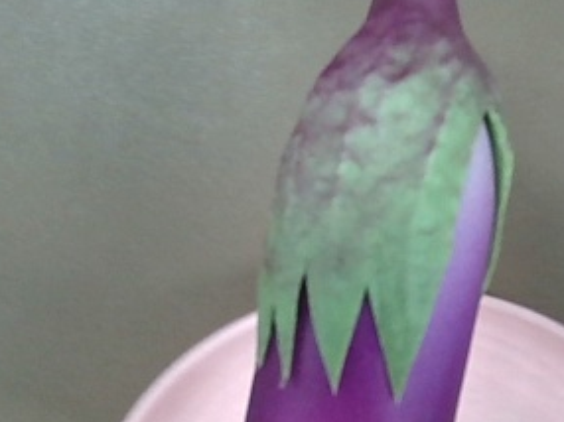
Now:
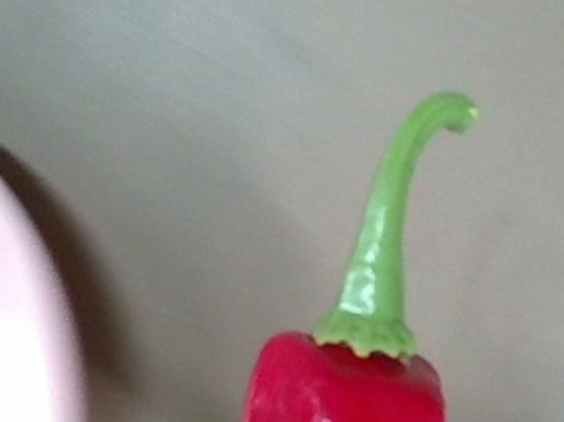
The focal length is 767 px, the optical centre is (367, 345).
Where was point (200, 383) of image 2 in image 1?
out of view
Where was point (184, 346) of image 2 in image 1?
out of view
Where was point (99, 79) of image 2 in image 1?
out of view
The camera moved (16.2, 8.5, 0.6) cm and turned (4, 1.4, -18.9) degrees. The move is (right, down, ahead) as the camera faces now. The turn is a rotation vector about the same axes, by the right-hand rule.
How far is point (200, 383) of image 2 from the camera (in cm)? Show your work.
Match in image 1: out of view, so can't triangulate
Depth ≈ 24.7 cm
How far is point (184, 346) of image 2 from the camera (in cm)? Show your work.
Match in image 1: out of view, so can't triangulate
Depth ≈ 24.6 cm
